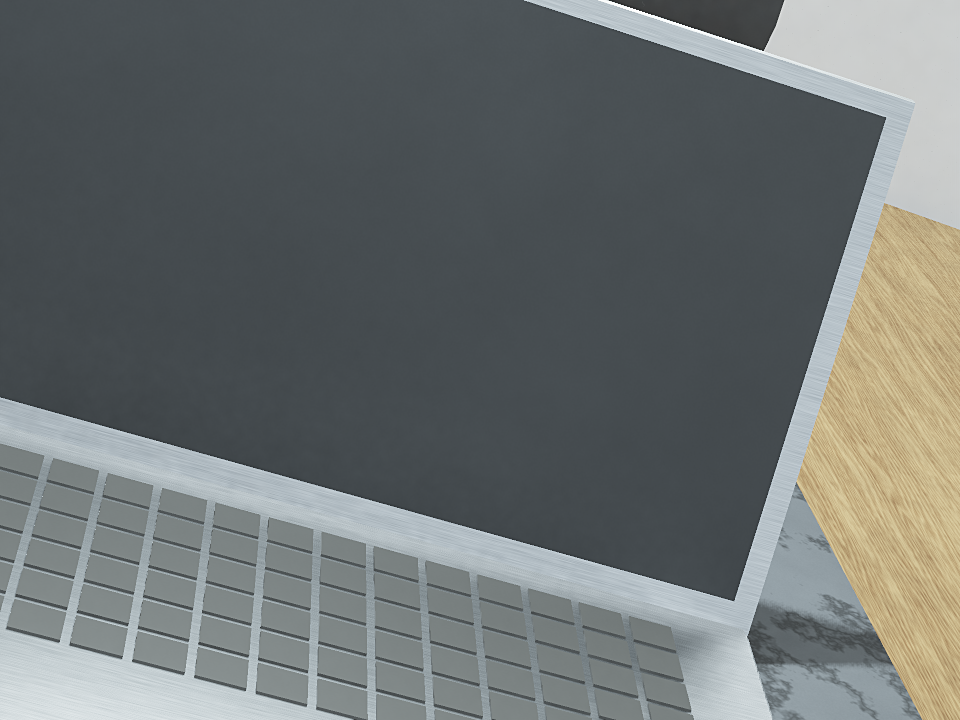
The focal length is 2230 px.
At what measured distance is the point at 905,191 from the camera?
14.663ft

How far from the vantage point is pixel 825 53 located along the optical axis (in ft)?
14.37

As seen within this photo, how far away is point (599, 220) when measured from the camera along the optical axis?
789 millimetres

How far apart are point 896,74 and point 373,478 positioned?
3.75m

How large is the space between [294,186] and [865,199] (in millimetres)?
206

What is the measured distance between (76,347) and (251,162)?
8.8cm

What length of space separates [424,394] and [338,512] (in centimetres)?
5.2

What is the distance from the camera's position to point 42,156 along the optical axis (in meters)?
0.76

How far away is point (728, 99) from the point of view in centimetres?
79.2

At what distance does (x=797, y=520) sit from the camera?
3.127 feet

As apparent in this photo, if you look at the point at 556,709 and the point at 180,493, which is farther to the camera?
the point at 180,493

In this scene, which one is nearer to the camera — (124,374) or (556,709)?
(556,709)

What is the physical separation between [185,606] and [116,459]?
3.60 inches

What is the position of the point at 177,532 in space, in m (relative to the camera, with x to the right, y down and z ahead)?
(-0.100, 0.057, 0.738)

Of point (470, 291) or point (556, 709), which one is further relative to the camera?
point (470, 291)

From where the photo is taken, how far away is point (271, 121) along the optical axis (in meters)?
0.77

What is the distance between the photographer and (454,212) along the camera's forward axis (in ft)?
2.56

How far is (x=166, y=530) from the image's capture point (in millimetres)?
737

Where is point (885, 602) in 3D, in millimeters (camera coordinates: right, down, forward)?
(500, 299, 2749)

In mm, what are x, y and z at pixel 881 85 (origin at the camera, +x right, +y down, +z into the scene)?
(791, -541, 4394)

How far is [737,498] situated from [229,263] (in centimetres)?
20.2
